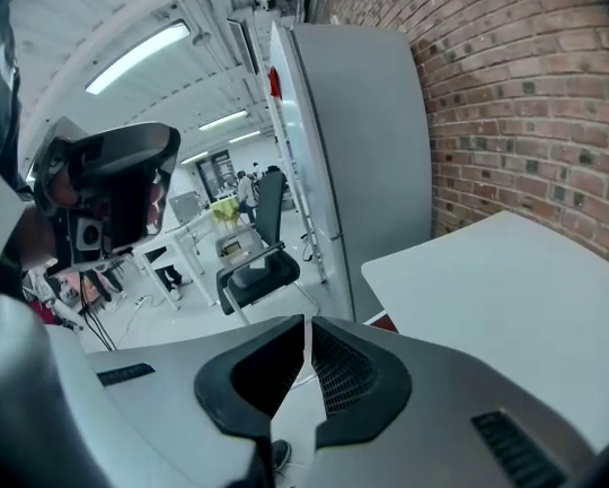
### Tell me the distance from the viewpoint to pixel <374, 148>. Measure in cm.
56.1 centimetres.

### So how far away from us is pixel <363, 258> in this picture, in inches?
30.4 inches.

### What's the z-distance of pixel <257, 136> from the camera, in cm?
343.2 centimetres.

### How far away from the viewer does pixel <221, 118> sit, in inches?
119.3 inches.

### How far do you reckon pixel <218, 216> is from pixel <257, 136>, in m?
2.057 metres.

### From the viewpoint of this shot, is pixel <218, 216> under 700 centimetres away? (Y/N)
Y.

